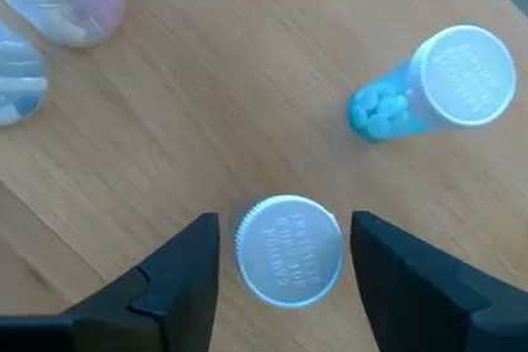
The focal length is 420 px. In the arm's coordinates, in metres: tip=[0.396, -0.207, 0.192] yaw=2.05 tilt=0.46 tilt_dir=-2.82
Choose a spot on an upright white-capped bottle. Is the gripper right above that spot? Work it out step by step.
Upright white-capped bottle: at (288, 251)
Where the gripper would land: (293, 227)
Gap right in the picture ≈ -0.004 m
Gap up in the picture ≈ -0.005 m
Picture right, in the arm's axes = (cos(yaw), sin(yaw)) = (cos(2.05), sin(2.05)) = (-0.461, 0.887)
Picture up, in the arm's axes = (-sin(yaw), cos(yaw)) = (-0.887, -0.461)
Move = gap right * picture right + gap up * picture up = -0.004 * (-0.461, 0.887) + (-0.005) * (-0.887, -0.461) = (0.006, -0.001) m
New position = tip + move = (0.396, -0.207) + (0.006, -0.001) = (0.402, -0.208) m
Distance to move = sqrt(0.006^2 + (-0.001)^2) = 0.006 m
Lined up (within 0.02 m)? 0.006 < 0.02, so yes
